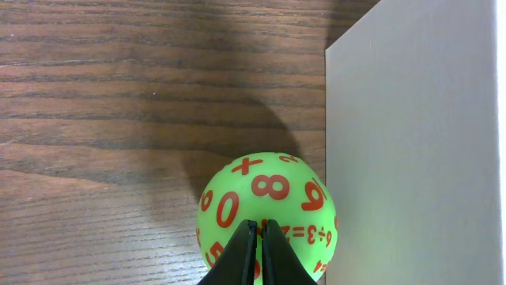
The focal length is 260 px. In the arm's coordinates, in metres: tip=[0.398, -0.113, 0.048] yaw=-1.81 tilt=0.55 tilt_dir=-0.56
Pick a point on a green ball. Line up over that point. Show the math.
Green ball: pixel (267, 187)
Spot straight below the gripper: (234, 205)
Gap right in the image ~ 0.007 m
Gap up in the image ~ 0.016 m
Image right, in the arm's axes = (cos(yaw), sin(yaw)) = (cos(-1.81), sin(-1.81)) = (-0.237, -0.972)
Image up, in the arm's axes = (-sin(yaw), cos(yaw)) = (0.972, -0.237)
Move = gap right * image right + gap up * image up = 0.007 * (-0.237, -0.972) + 0.016 * (0.972, -0.237) = (0.014, -0.011) m
New position = tip + move = (0.398, -0.113) + (0.014, -0.011) = (0.412, -0.124) m
Length of the move = sqrt(0.014**2 + (-0.011)**2) = 0.018 m
Already lined up (within 0.02 m)? 0.018 < 0.02, so yes
